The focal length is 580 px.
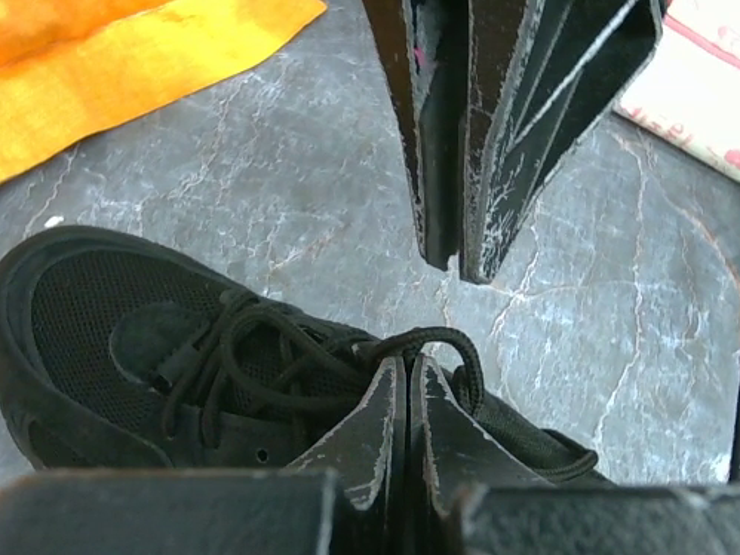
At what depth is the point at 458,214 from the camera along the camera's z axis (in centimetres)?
16.3

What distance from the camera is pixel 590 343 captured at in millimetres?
307

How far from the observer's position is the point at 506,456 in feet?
0.279

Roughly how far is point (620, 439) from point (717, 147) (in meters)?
0.231

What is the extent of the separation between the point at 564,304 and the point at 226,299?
19.8 cm

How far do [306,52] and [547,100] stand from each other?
0.273 metres

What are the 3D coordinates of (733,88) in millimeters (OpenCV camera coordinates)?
(257, -134, 394)

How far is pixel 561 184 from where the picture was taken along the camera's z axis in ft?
1.194

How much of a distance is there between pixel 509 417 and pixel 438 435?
3.10 inches

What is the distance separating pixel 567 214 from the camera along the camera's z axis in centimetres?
35.2

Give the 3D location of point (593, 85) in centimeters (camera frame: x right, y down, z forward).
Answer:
(5.9, -5.1, 15.1)

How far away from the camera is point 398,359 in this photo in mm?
146

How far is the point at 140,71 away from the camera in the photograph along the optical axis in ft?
1.051

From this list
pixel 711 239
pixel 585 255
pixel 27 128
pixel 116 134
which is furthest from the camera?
pixel 711 239

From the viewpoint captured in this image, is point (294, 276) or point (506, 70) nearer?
point (506, 70)

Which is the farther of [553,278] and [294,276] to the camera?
[553,278]

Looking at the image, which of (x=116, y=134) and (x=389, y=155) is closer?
(x=116, y=134)

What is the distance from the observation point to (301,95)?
356mm

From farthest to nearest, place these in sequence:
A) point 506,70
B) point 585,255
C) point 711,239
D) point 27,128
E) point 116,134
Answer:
point 711,239
point 585,255
point 116,134
point 27,128
point 506,70

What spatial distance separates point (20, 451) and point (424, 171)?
19.3 centimetres

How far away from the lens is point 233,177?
0.315 m

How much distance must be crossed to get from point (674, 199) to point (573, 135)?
0.894 feet

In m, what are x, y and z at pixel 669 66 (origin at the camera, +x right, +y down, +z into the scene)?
(0.210, -0.149, 0.396)
